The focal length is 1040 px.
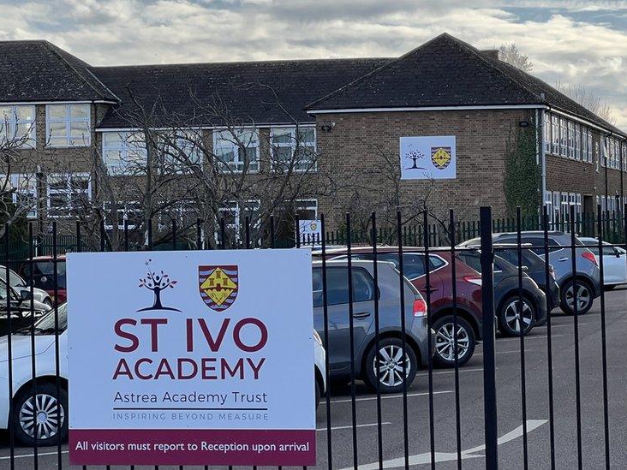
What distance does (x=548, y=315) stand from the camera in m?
6.21

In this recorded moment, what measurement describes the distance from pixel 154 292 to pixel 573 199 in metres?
40.5

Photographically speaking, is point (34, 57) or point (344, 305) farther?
point (34, 57)

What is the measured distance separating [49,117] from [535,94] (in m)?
20.1

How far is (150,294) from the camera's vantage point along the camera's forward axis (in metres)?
5.96

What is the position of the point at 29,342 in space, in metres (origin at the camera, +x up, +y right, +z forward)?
(-1.02, -2.70, 9.84)

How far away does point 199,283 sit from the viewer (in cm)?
592

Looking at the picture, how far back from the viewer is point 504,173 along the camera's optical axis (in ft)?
130

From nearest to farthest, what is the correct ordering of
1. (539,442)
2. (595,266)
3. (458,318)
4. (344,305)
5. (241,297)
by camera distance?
(241,297) < (539,442) < (344,305) < (458,318) < (595,266)

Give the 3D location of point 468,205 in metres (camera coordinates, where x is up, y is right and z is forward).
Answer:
(1.12, 5.94, 39.80)

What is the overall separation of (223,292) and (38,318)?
7.42 m

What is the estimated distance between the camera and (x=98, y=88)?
149 ft

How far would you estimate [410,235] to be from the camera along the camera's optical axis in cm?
3031

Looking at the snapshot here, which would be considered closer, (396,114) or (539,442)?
(539,442)

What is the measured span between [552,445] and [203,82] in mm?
41423

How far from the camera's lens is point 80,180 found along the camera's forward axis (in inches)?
651

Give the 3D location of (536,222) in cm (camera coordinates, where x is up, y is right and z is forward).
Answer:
(37, 645, 2991)

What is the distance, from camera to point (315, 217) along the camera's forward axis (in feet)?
134

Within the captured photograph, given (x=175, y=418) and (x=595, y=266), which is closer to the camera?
(x=175, y=418)

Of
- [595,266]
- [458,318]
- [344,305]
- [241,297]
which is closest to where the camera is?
[241,297]

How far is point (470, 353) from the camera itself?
562 inches

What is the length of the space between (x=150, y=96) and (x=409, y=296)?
35201 mm

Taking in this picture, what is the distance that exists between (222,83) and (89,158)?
25.4 meters
